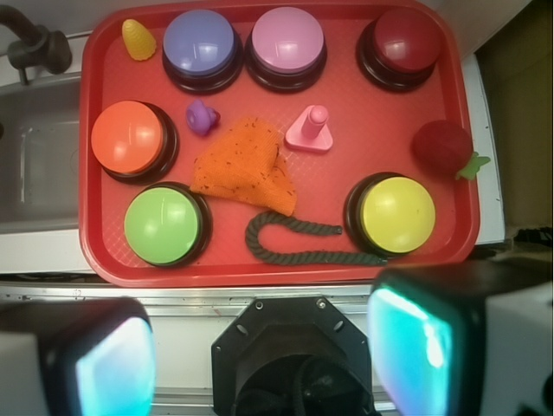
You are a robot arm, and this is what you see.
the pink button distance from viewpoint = 275 mm
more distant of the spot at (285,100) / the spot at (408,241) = the spot at (285,100)
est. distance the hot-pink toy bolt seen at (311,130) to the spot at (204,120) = 105 mm
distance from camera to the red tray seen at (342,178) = 300 mm
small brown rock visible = false
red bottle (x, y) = red bottle not visible
